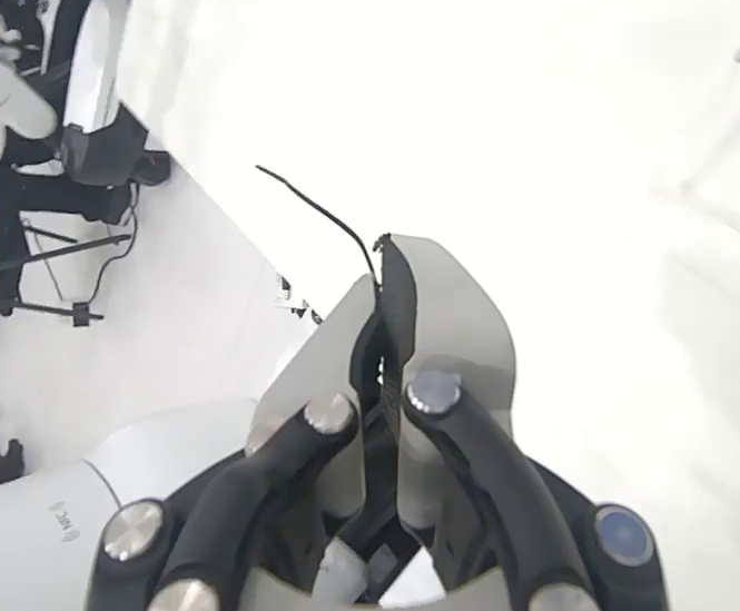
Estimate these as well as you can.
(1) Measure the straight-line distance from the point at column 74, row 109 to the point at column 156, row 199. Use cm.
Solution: They're about 63.2 cm apart.
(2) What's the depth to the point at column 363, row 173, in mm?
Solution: Close to 365 mm.
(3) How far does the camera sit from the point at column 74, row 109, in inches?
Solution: Estimated at 60.6 in.
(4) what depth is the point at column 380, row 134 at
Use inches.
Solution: About 13.9 in.
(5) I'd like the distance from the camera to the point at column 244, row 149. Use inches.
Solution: About 18.3 in from the camera.
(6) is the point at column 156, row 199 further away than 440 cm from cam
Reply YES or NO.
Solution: NO
